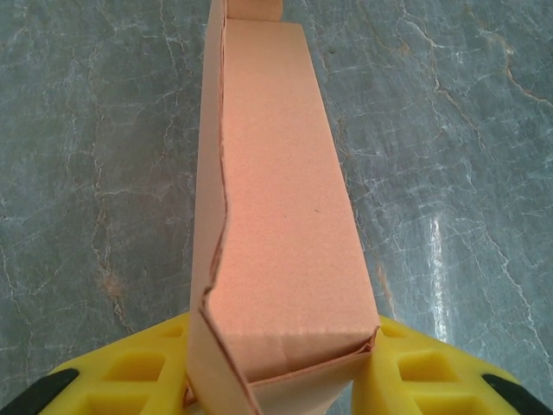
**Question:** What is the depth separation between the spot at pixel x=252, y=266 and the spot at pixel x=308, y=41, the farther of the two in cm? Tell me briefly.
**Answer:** Close to 20.6cm.

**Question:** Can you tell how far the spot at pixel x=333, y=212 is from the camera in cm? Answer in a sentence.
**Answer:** I'd estimate 8.7cm.

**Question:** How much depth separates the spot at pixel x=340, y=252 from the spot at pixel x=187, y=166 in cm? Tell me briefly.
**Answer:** 15.7cm farther.

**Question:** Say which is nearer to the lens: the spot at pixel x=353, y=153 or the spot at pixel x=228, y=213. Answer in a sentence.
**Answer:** The spot at pixel x=228, y=213 is closest.

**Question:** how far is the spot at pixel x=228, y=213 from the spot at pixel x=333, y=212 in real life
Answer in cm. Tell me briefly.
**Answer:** Estimated: 2.7cm.

